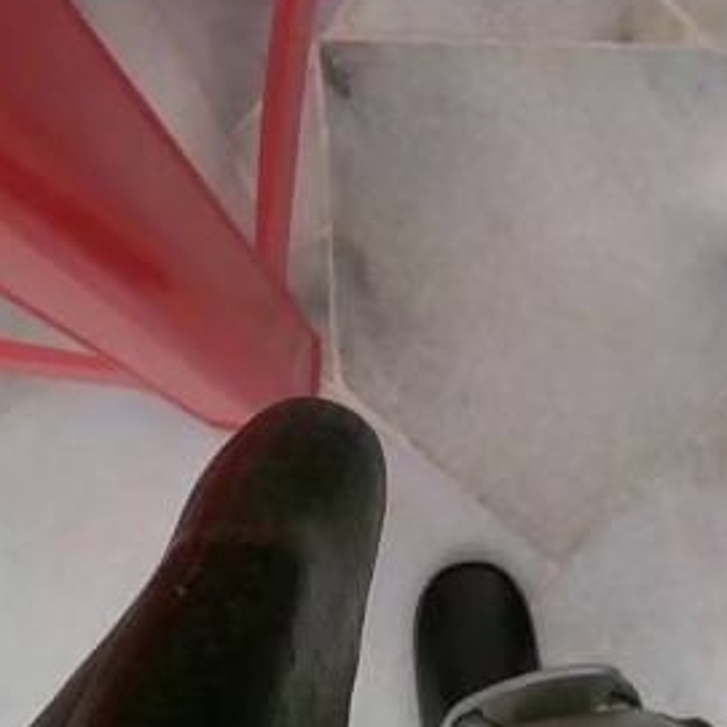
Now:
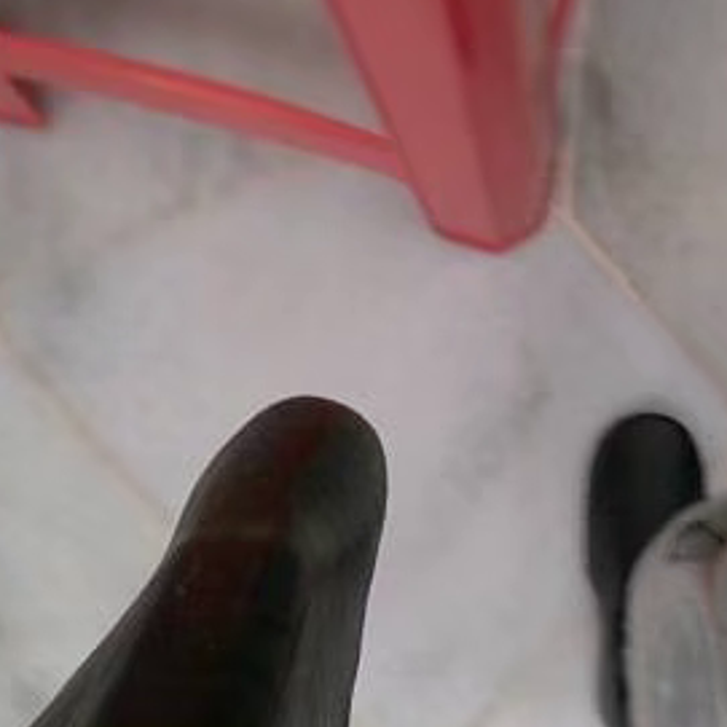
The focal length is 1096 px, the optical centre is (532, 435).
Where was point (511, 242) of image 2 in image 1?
hidden
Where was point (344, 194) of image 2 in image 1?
[116, 401]
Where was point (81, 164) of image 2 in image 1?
out of view
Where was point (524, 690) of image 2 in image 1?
out of view
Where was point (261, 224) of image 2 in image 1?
[36, 443]
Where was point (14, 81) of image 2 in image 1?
out of view
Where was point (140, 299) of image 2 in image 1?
out of view
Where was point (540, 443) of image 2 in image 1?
hidden
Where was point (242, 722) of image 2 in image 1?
on the gripper
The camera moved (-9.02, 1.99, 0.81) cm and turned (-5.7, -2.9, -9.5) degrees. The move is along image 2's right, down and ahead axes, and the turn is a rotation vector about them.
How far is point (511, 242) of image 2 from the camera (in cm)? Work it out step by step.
Match in image 1: hidden, so can't triangulate
Depth ≈ 63.0 cm
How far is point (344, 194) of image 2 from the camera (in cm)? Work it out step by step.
Match in image 1: (116, 401)
Lens distortion: small
Without the rotation = (116, 401) rotated by (5.7, 2.9, 9.5) degrees = (194, 230)
Disparity in x = 194 - 344 = -150 px
Pixels from centre = 194 - 532 = -338 px
Depth = (focal length × move right - pixels from centre × move ahead) / disparity = (1096 × (-9.02) - (-338) × 0.81) / (-150) = (-9885.92 - (-273.78)) / (-150) = -9612.14 / (-150) = 64.1 cm
